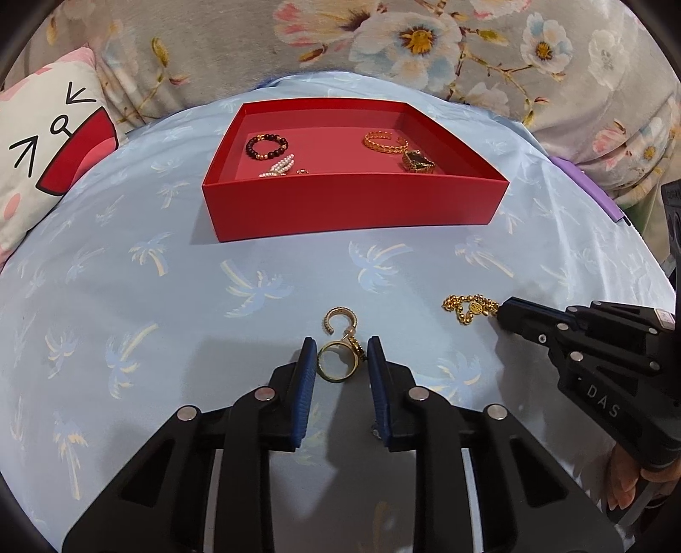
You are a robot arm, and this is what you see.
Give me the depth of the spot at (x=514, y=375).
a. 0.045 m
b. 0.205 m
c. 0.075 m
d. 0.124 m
d
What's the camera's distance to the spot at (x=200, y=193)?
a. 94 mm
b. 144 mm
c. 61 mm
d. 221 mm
d
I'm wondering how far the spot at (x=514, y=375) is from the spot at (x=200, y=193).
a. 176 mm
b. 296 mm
b
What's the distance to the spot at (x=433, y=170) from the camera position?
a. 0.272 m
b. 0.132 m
a
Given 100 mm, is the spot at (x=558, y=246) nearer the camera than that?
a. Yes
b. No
b
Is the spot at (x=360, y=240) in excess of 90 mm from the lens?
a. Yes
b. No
a
